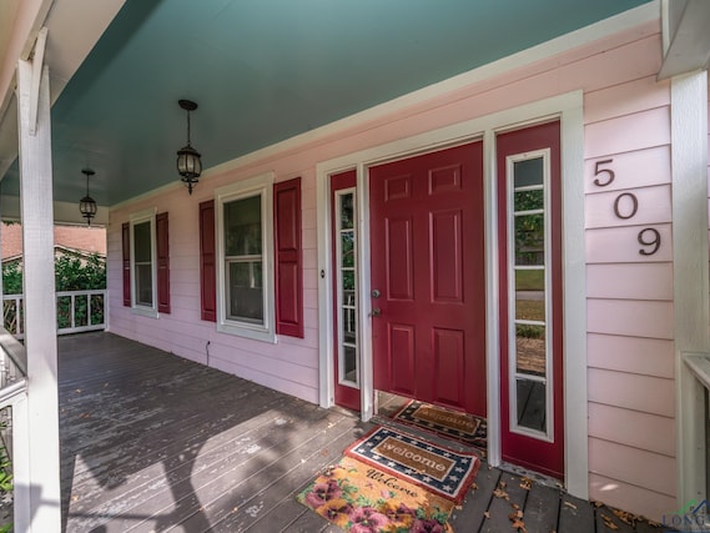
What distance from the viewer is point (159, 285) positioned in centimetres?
495

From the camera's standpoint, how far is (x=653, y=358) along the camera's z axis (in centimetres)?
161

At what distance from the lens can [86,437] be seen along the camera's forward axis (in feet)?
7.78

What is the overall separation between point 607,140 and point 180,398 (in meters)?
3.90

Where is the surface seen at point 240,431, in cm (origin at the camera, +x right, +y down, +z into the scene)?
(-91, 130, 245)

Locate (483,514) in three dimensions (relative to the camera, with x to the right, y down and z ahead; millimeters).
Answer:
(664, 1290, 1642)

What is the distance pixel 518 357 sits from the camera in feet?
6.61

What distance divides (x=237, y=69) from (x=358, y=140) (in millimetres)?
1040

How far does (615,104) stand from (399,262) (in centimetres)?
153

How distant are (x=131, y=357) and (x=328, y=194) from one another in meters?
4.01

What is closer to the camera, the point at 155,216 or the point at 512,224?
the point at 512,224

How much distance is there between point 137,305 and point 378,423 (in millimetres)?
5104

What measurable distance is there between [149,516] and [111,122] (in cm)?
296

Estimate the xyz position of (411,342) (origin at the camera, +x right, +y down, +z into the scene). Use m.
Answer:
(0.43, 0.59, 2.45)

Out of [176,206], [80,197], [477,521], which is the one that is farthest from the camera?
[80,197]

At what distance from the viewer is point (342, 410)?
9.15ft

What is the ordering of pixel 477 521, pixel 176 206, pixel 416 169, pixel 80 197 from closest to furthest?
pixel 477 521 → pixel 416 169 → pixel 176 206 → pixel 80 197

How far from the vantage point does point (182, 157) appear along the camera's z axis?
273 centimetres

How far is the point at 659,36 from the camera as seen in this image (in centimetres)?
158

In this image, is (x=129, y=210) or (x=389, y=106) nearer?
(x=389, y=106)

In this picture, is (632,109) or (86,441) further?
(86,441)

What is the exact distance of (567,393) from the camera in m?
1.79

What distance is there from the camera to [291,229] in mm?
3138
